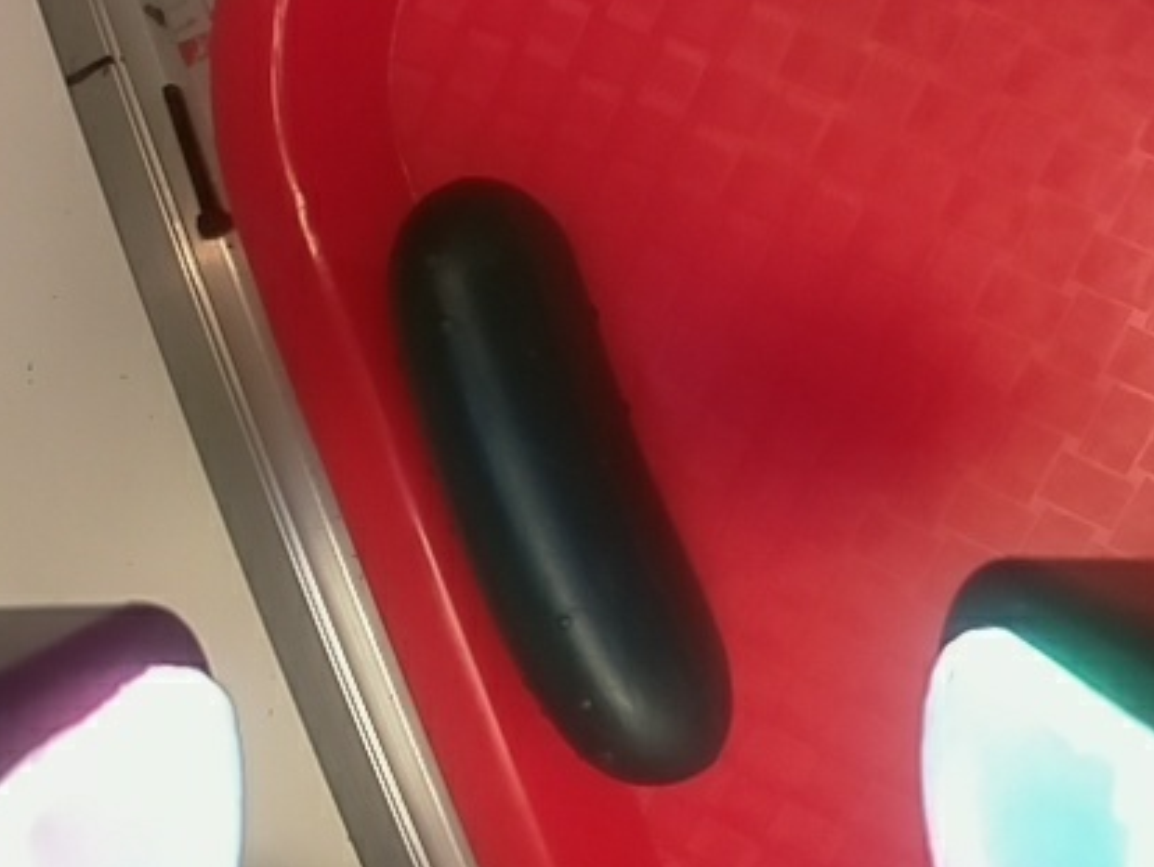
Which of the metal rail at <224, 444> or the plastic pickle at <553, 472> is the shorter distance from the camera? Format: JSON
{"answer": "plastic pickle"}

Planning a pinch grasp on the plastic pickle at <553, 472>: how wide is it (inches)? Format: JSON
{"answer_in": 0.9}

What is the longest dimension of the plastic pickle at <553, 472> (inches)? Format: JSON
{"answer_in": 2.8}

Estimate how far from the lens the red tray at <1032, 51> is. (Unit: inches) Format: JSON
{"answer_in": 4.2}

